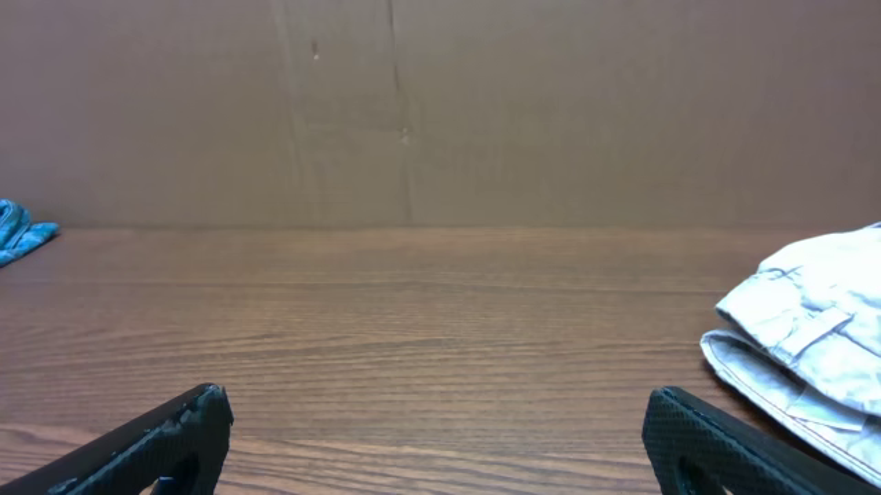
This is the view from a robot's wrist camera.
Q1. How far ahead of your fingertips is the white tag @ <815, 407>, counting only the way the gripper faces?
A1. 13.7 cm

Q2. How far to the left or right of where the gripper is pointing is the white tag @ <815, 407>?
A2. Right 23.4 cm

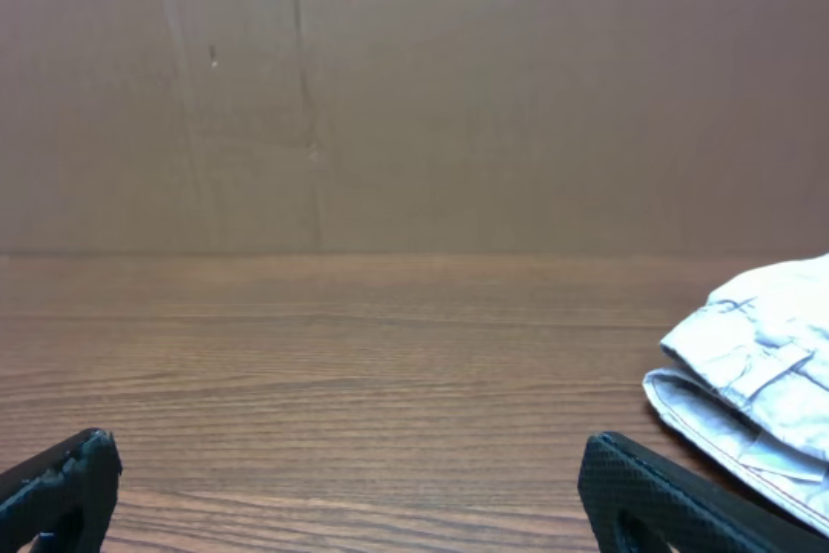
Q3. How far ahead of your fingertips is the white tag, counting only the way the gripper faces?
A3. 13.7 cm

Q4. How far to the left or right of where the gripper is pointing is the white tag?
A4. Right 23.4 cm

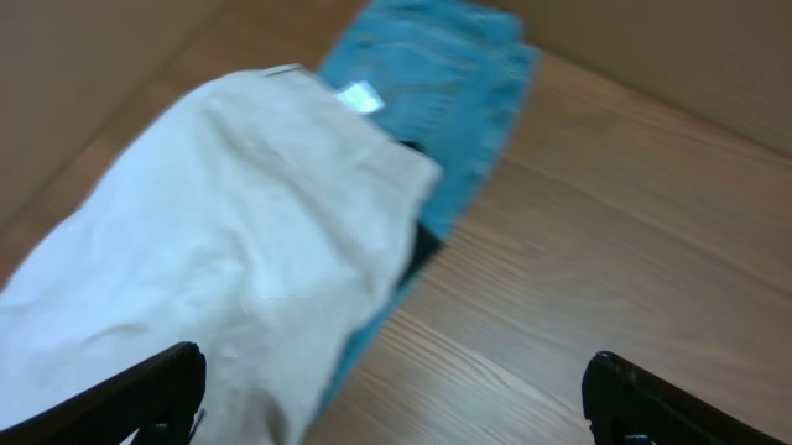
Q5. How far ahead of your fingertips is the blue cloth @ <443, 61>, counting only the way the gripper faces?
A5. 41.6 cm

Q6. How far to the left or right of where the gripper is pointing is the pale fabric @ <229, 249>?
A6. Left 13.8 cm

